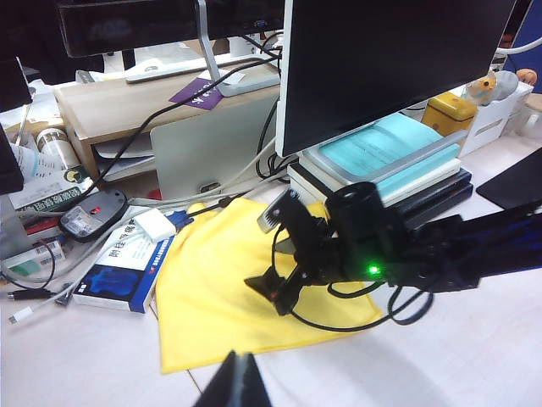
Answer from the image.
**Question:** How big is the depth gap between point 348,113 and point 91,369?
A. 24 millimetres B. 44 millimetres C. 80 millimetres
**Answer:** C

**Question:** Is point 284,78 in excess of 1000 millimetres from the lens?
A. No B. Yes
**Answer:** A

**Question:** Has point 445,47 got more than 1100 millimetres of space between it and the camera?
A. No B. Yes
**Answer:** A

